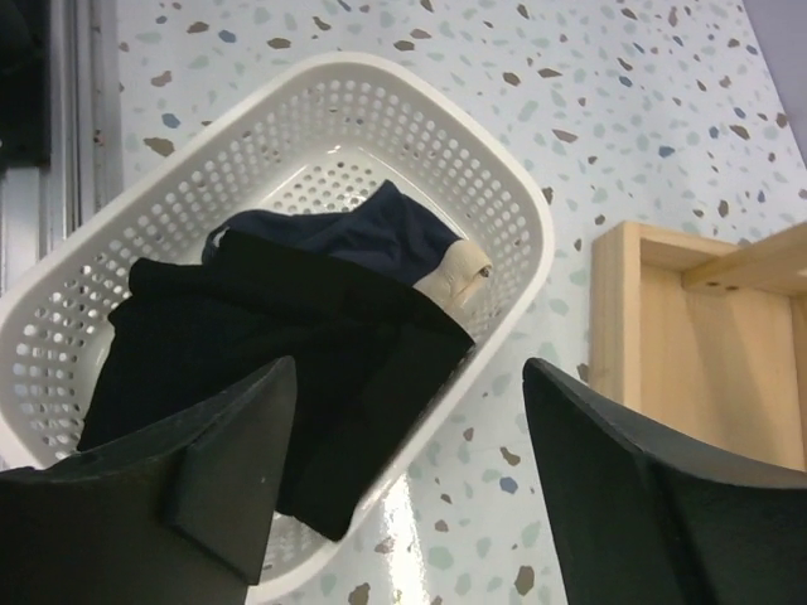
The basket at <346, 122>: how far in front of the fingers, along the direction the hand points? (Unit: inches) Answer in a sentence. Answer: Looking down the gripper's axis, the fingertips are behind the basket at <346, 122> by 11.9 inches.
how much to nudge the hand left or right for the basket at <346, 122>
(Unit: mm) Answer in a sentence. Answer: Lining my fingers up with the basket at <346, 122> takes a sideways move of 55 millimeters left.
